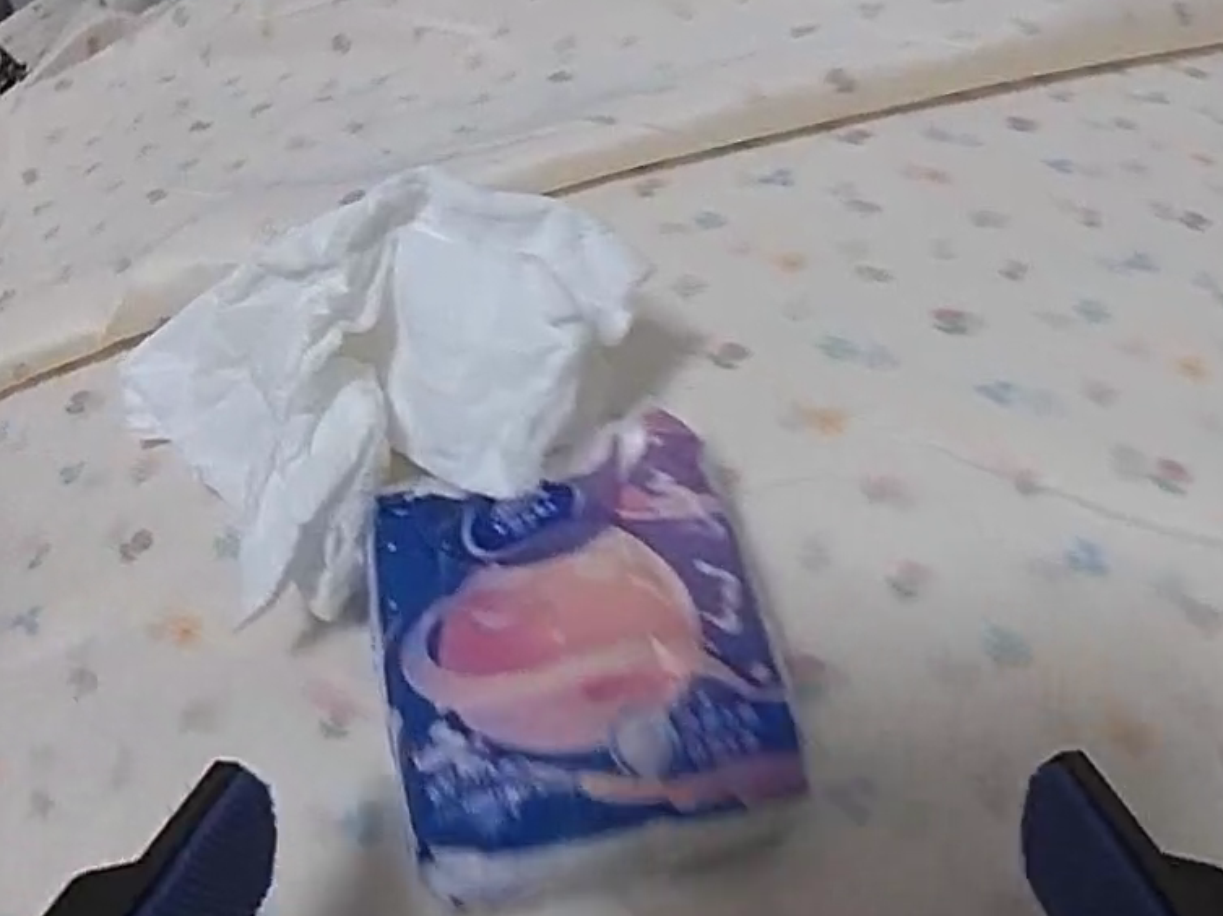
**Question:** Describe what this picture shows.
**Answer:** A blue, purple and pink printed pack lies on patterned cream fabric with crumpled white tissue beside it, and two dark gripper tips show at the bottom corners.

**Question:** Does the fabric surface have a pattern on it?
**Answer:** Yes, it has small, scattered coloured marks on a cream background.

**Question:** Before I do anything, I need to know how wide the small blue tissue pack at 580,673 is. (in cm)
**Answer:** Roughly 5.5 cm.

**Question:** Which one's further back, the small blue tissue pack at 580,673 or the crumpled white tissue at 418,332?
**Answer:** The crumpled white tissue.

